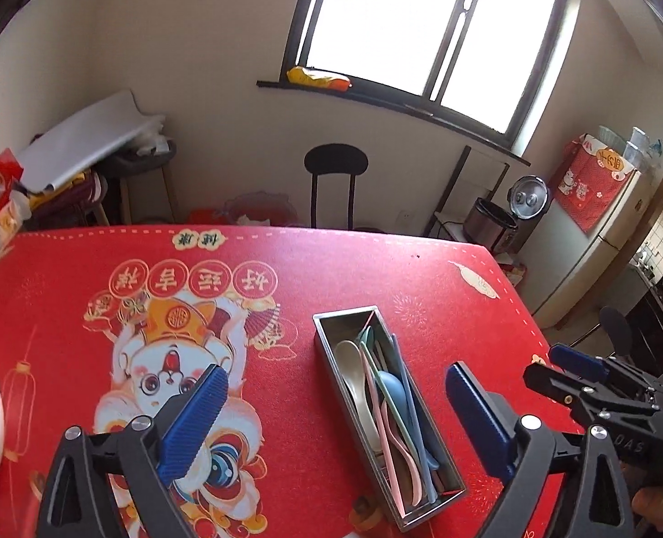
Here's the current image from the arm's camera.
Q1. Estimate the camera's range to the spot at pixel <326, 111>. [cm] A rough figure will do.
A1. 103

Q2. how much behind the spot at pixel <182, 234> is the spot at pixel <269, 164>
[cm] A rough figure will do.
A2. 67

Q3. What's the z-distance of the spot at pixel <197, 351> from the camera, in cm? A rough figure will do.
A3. 33

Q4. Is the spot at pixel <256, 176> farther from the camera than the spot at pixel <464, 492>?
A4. yes

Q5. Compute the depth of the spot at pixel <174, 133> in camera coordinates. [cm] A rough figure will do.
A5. 93

